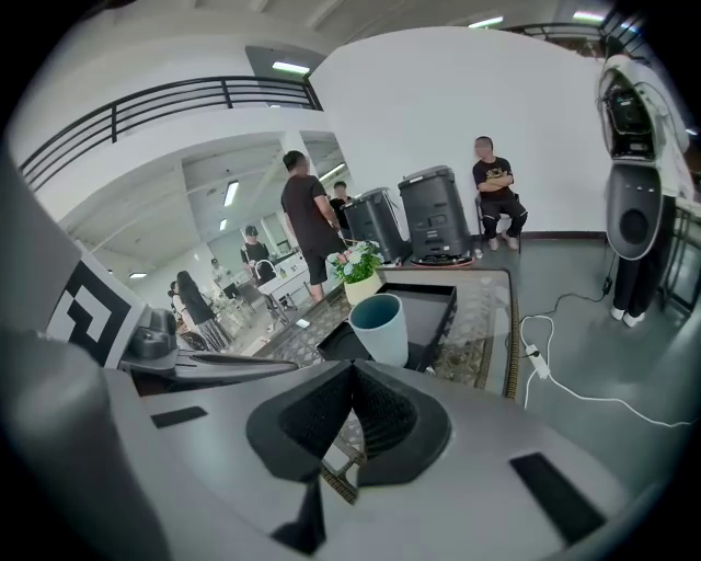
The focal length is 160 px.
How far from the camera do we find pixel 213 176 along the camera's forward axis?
2.11 m

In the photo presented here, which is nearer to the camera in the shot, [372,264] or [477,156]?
[372,264]

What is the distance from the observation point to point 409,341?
329 millimetres

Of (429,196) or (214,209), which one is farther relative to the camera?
(214,209)

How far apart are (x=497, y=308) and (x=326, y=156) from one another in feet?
16.30

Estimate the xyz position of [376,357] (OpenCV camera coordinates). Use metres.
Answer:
(0.039, 0.124, 0.248)

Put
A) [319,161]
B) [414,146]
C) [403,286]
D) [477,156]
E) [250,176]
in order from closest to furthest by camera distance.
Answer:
[403,286] → [477,156] → [414,146] → [250,176] → [319,161]

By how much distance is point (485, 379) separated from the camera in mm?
198

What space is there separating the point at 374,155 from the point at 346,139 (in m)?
0.60

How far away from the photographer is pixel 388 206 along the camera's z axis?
204.0cm

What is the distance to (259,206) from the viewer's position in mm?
3917

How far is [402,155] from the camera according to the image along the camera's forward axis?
6.282 feet

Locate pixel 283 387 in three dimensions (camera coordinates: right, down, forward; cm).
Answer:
(-3.1, 4.8, 6.3)

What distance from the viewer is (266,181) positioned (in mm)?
3385

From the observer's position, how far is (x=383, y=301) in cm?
25.5

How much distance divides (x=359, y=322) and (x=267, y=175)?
4263 mm

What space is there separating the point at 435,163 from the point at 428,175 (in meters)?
0.74

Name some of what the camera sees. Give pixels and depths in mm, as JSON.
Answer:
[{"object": "pale blue cup", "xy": [380, 328], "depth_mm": 199}, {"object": "black tray", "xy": [438, 304], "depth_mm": 386}]
